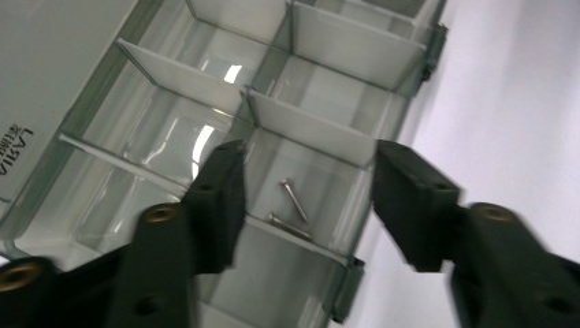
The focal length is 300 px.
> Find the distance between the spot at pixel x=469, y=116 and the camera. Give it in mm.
165 millimeters
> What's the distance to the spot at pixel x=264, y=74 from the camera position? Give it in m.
0.137 meters
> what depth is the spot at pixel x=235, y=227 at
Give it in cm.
8.2 centimeters
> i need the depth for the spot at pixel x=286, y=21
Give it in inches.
5.3 inches
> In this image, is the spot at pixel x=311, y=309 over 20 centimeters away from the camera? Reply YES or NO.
NO
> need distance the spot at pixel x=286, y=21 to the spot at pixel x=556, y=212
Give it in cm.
16.8 centimeters
